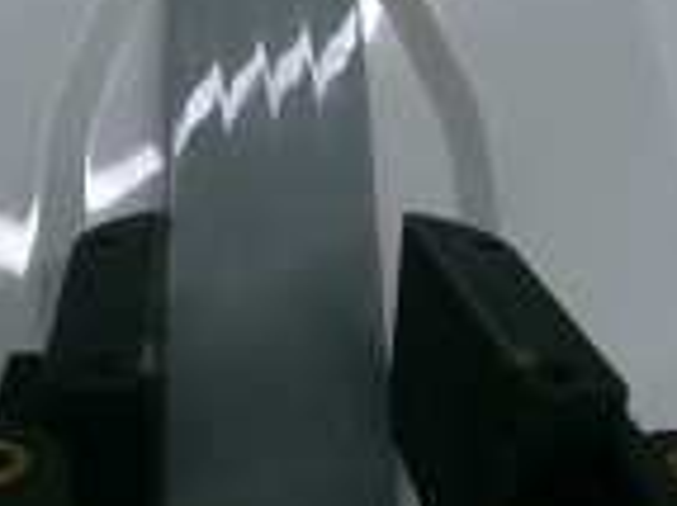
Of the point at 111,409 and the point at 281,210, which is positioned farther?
the point at 281,210

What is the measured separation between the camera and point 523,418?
75 mm

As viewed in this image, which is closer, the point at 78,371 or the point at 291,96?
the point at 78,371

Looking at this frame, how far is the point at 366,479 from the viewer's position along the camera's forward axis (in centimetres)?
10.3

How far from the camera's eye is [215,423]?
10.4 centimetres

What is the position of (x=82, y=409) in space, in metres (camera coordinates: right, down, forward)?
(-0.018, 0.011, 0.072)

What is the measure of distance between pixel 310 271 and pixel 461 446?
37 millimetres

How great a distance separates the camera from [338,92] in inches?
5.41

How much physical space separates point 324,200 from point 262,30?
0.105 feet

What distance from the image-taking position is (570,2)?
0.558 ft

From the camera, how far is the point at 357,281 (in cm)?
11.8

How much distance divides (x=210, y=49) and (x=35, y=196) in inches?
1.23

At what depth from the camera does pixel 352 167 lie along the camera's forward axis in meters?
0.129

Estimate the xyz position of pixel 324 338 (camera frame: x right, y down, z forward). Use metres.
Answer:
(-0.002, 0.009, 0.113)

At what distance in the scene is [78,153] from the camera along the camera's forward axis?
0.450ft

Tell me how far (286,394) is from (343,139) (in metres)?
0.039
